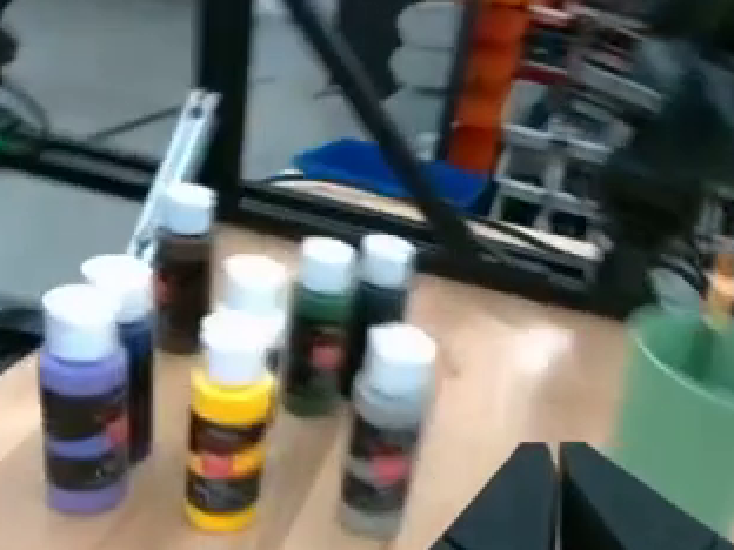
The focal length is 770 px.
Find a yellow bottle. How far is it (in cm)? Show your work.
Location: (229, 377)
Edges: (191, 420), (266, 424)
Size in the image = √((266 - 191)² + (424 - 420)²) = 75 px
True size ≈ 3.1 cm
Distance = focal length × true size / size in the image = 770 × 3.1 / 75 = 31.8 cm
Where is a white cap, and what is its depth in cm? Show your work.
Location: (78, 306)
Edges: (78, 284), (83, 359)
Size in the image = √((83 - 78)² + (359 - 284)²) = 75 px
True size ≈ 3.1 cm
Distance = focal length × true size / size in the image = 770 × 3.1 / 75 = 31.8 cm
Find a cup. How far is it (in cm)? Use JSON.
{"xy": [695, 440], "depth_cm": 31.6}
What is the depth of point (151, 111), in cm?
317.4
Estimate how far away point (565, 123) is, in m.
2.174
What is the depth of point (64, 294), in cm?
30.4
